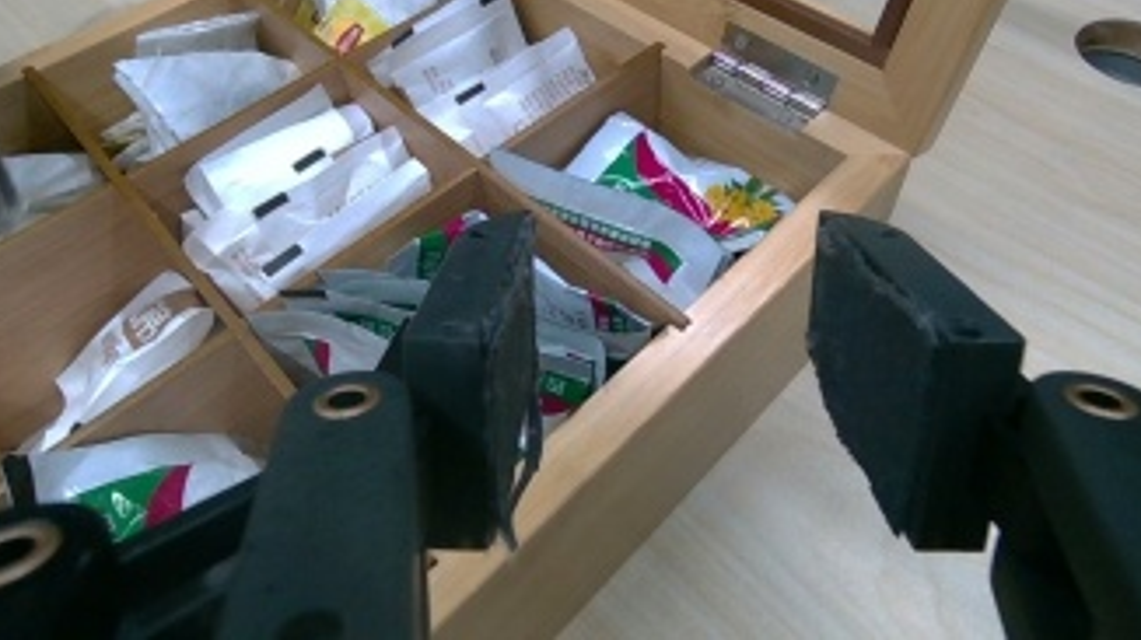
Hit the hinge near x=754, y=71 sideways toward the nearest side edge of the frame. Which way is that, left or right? right
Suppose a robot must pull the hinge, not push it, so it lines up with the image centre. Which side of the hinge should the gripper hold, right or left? left
